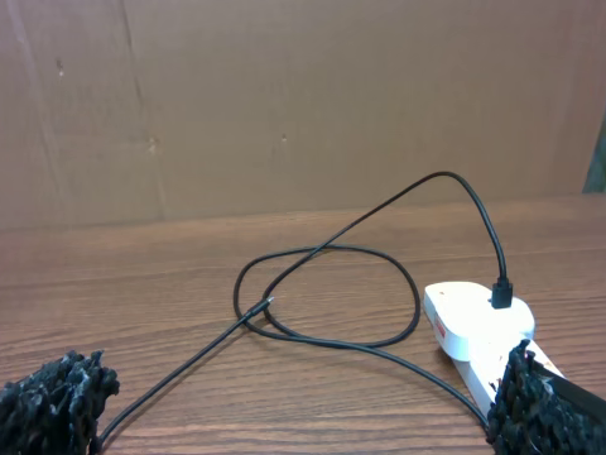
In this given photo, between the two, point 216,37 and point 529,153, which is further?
point 529,153

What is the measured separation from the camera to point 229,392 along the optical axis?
0.32m

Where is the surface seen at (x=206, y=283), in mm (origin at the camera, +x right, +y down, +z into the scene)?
(-109, 64, 464)

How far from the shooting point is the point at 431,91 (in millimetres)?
574

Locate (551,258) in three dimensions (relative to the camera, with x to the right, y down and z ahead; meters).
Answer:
(0.289, 0.036, 0.474)

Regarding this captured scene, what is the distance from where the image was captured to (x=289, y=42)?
539 mm

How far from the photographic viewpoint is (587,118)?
0.60 meters

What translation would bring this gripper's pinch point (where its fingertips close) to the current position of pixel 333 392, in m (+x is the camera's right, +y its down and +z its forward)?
(0.024, 0.093, 0.222)

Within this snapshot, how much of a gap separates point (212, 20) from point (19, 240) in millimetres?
417

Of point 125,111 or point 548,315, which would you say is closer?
point 548,315

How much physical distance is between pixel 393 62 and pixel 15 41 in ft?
1.63

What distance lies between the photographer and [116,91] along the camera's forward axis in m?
0.56

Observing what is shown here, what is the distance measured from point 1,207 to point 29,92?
0.610 ft

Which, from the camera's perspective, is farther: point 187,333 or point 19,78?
point 19,78

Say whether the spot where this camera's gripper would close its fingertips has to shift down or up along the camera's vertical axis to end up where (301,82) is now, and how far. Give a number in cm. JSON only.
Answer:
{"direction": "up", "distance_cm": 23.3}

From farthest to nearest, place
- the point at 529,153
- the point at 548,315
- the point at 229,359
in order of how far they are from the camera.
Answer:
the point at 529,153, the point at 548,315, the point at 229,359

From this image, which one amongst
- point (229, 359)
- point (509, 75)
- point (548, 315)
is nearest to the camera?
point (229, 359)

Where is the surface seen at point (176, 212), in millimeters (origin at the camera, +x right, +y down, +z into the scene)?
(-196, -22, 631)

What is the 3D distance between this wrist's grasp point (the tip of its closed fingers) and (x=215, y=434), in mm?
232

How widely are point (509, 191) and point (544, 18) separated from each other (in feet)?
0.80

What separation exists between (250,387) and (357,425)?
0.292 ft

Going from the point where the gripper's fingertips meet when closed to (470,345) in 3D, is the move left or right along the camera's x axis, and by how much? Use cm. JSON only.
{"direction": "right", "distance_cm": 12.1}

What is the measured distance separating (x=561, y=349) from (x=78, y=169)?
630 millimetres

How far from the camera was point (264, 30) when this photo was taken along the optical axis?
53.2 cm

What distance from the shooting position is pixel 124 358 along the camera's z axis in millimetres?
363

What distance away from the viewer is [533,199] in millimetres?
635

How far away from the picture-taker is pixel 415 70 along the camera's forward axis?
56.1cm
